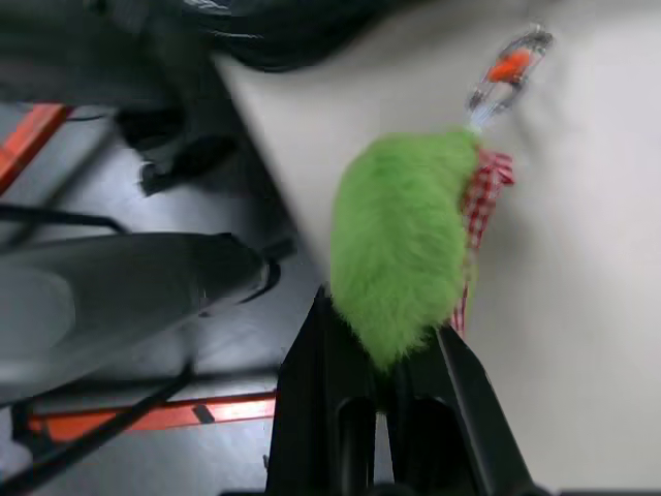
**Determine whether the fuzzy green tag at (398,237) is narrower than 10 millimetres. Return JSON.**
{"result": false}

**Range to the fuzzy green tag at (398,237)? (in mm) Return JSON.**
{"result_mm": 69}

